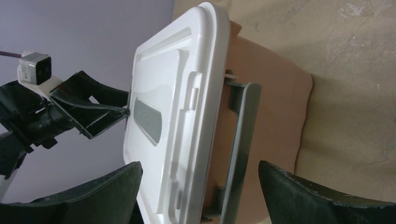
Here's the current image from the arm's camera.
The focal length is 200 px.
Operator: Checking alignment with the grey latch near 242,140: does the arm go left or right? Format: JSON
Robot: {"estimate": "right"}
